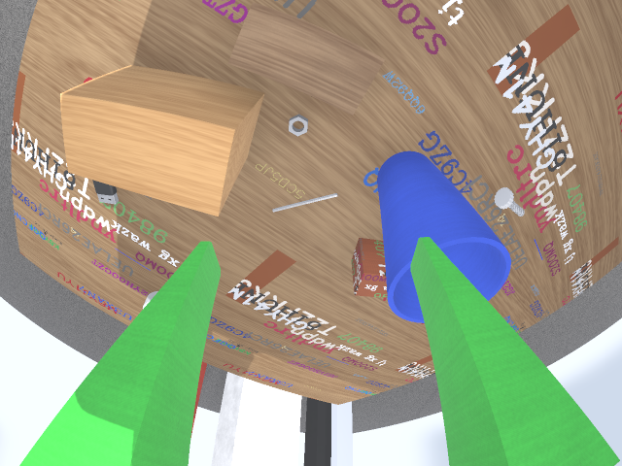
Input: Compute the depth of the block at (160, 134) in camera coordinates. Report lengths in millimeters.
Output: Approx. 119mm
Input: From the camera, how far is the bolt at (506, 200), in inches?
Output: Approx. 8.0in
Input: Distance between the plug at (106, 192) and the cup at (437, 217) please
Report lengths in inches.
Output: Approx. 10.8in
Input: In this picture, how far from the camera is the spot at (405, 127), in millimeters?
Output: Approx. 188mm
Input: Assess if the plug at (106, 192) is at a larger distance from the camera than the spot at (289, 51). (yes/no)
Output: Yes
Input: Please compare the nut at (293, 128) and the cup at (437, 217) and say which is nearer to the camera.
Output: The cup
